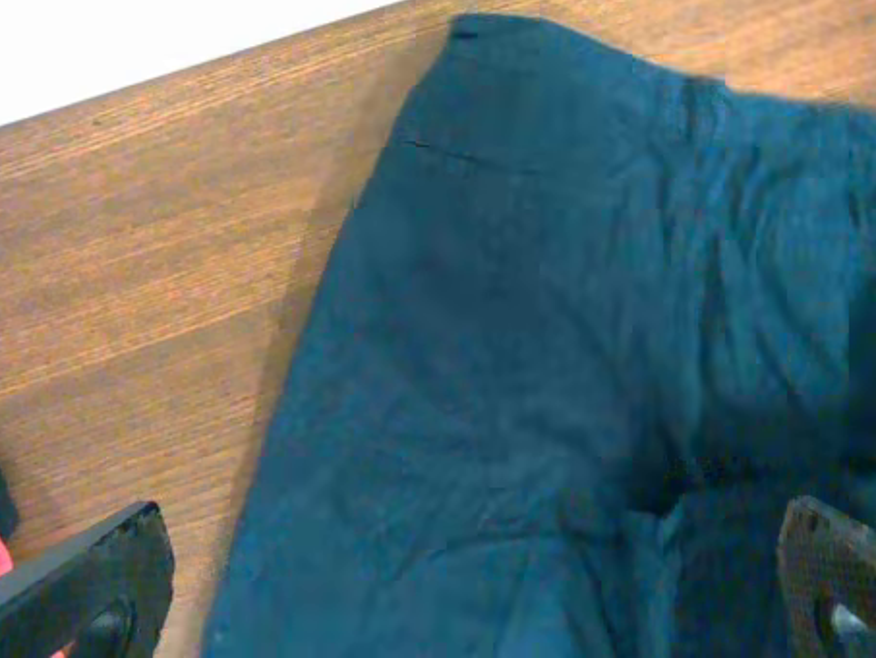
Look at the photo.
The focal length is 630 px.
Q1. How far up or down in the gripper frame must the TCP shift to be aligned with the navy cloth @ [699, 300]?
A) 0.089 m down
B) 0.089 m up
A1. A

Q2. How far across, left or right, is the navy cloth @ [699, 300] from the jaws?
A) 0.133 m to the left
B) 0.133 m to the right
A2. B

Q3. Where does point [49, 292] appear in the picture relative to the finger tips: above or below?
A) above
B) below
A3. A

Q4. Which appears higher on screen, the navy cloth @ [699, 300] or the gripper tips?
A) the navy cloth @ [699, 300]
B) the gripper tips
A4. A

